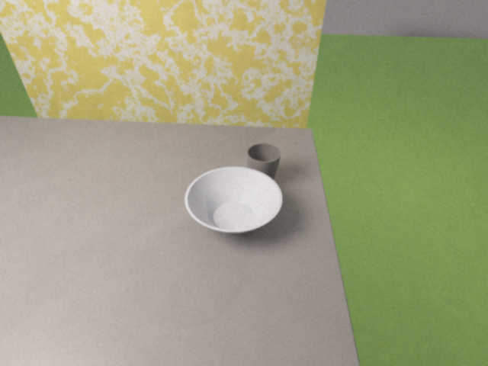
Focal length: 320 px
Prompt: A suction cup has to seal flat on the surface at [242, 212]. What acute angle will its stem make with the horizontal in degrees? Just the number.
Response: 90

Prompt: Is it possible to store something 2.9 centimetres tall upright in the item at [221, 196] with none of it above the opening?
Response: Yes

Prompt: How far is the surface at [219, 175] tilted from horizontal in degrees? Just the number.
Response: 53

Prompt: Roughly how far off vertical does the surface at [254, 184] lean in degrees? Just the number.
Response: 40

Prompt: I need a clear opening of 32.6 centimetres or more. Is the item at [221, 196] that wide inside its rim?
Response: No

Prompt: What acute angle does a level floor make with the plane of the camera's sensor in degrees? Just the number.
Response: 51

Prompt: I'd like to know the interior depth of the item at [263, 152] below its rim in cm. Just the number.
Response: 7.1

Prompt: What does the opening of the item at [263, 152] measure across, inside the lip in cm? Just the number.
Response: 6.4

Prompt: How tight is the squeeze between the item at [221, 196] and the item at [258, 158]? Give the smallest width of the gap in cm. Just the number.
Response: 0.6

